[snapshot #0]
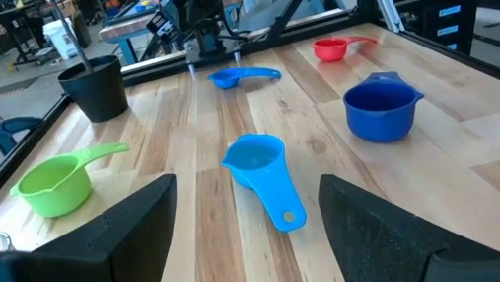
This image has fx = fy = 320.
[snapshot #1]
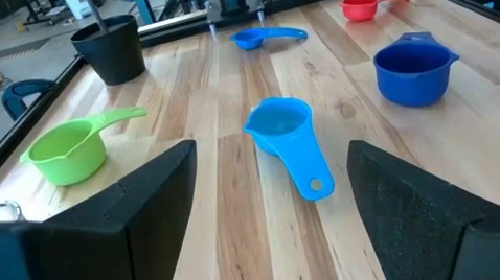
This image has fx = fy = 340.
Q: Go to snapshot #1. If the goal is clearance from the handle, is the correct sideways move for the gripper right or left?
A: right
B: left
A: A
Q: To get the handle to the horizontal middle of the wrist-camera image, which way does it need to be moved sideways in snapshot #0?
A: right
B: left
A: A
